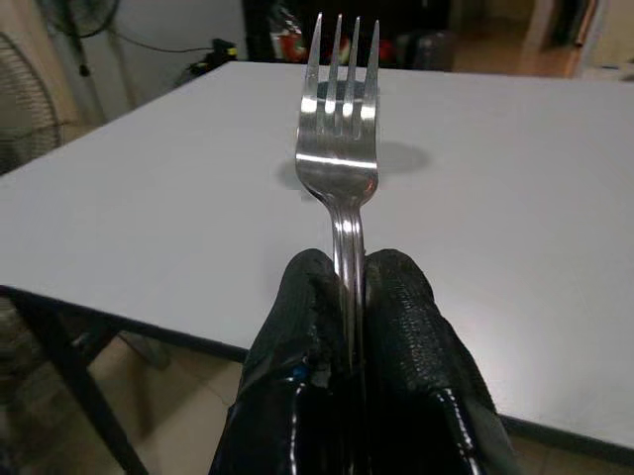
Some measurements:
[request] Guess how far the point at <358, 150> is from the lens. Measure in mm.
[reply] Approximately 123 mm.
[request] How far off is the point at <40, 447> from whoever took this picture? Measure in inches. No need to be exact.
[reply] Approximately 33 in.
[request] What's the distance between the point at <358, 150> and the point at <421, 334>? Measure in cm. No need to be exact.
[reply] Approximately 7 cm.
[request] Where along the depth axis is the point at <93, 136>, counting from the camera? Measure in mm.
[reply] Approximately 550 mm.
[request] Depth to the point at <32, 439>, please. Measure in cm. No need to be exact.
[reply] Approximately 86 cm.
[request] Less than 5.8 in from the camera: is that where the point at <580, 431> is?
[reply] No.
